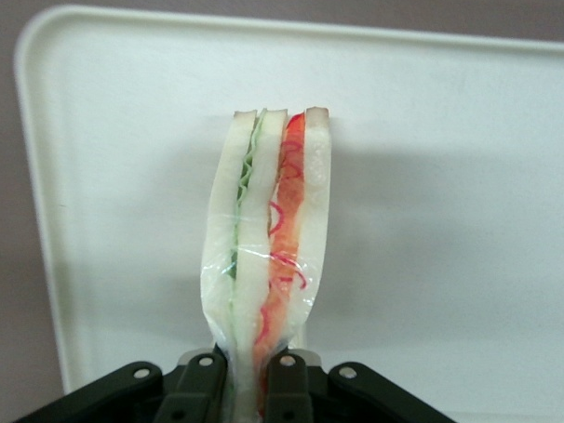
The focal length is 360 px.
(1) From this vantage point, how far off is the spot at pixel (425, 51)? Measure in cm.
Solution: 19.2
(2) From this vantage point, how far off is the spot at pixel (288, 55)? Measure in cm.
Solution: 19.2
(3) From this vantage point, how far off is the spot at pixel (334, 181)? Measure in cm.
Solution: 21.2
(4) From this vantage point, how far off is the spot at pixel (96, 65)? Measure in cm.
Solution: 19.3
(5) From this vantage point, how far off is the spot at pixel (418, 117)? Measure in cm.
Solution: 20.1
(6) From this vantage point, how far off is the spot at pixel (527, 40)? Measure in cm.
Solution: 19.0
